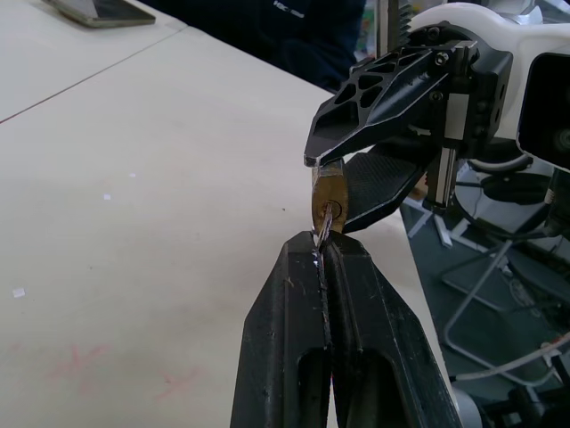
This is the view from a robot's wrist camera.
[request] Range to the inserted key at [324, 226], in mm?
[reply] I'd say 95 mm.
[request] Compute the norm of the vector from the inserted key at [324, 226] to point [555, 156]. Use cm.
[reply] Around 10.9 cm.
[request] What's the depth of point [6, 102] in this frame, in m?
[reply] Estimated at 0.273 m.
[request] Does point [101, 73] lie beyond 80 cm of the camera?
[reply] No
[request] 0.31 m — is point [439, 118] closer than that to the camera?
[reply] Yes
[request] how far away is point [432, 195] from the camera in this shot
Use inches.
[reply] I'd say 6.8 in.
